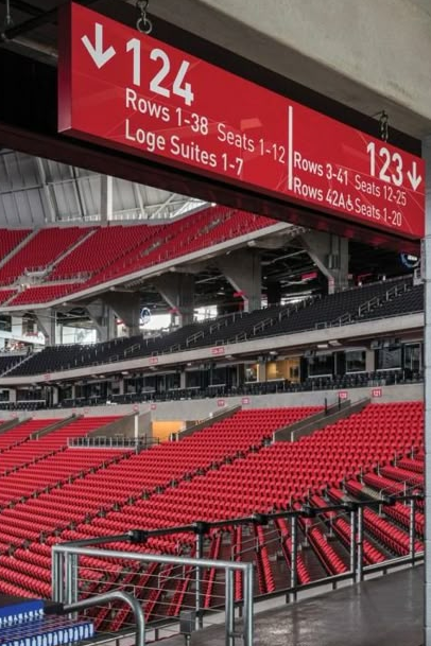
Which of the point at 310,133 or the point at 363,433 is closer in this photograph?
the point at 310,133

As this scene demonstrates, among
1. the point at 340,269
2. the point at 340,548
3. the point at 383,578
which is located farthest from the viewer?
the point at 340,269

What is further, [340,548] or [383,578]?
[340,548]

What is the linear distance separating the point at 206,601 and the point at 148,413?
87.3 ft

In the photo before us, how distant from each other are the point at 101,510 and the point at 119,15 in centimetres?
1720

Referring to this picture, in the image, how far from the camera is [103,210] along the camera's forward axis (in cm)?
5111

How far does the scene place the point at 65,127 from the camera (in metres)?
3.13

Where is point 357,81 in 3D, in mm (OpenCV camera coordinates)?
(745, -1272, 4439)

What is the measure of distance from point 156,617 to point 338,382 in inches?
729

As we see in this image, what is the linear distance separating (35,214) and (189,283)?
60.8ft

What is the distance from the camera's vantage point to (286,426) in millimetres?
24226

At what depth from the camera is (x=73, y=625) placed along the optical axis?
109 inches

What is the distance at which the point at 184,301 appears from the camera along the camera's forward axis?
135 feet

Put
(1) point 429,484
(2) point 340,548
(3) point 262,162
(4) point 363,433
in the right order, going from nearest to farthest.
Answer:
1. (3) point 262,162
2. (1) point 429,484
3. (2) point 340,548
4. (4) point 363,433

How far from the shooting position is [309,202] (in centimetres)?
421

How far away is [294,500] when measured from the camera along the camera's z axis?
51.6 feet

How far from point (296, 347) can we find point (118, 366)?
11120mm

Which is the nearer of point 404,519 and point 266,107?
point 266,107

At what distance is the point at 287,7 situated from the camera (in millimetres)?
4046

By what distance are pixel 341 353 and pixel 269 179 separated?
27346 millimetres

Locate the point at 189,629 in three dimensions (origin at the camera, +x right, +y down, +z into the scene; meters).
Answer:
(-0.15, 1.78, 4.89)

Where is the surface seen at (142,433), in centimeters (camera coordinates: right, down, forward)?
(-311, 472, 3608)

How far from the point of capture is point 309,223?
4.93 m
